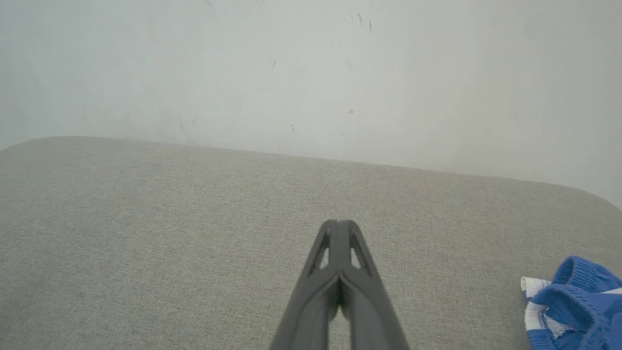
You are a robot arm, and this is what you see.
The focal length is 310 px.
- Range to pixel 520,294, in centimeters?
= 26.0
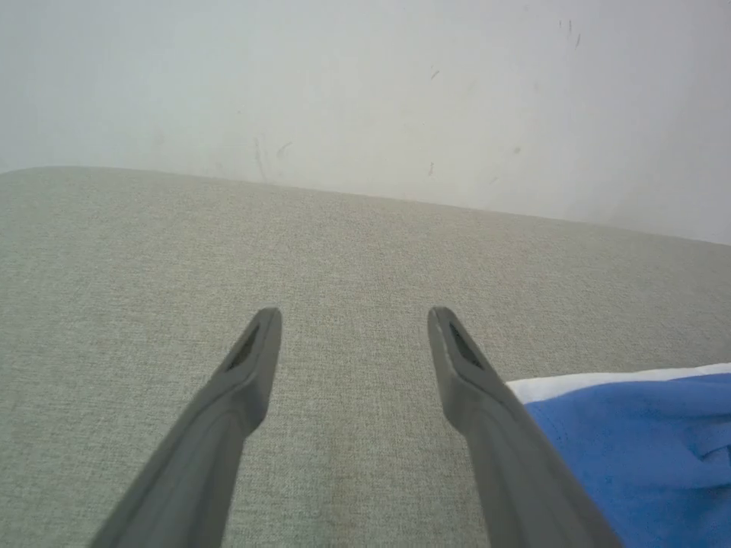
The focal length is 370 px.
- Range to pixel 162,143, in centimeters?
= 54.4
